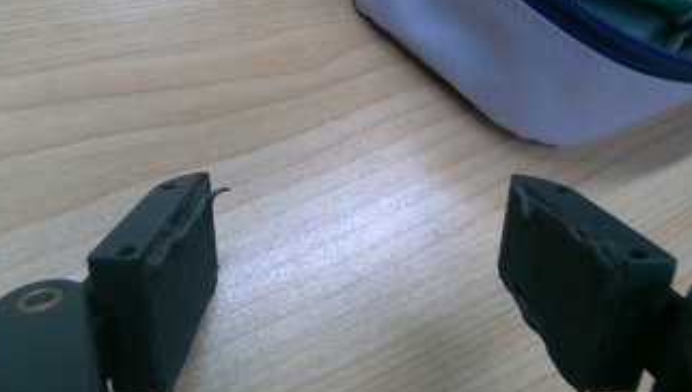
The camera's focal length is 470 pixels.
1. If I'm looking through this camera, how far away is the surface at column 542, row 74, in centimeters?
about 13.4 cm
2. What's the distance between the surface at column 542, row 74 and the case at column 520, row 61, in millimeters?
about 7 mm
